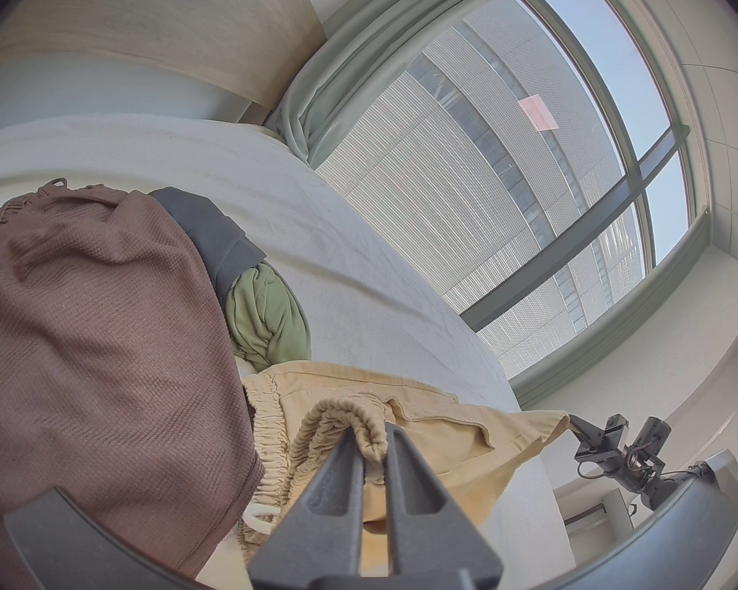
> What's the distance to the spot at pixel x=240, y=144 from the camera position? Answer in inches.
That's 20.4 in.
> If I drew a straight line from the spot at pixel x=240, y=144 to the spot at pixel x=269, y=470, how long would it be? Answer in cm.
72.3 cm or so.
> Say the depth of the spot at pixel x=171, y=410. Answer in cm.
Somewhere near 9.9 cm.
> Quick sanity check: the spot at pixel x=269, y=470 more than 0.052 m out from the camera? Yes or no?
Yes.
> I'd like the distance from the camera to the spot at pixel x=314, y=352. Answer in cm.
Close to 28.1 cm.
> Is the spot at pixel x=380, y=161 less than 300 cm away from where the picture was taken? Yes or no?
Yes.
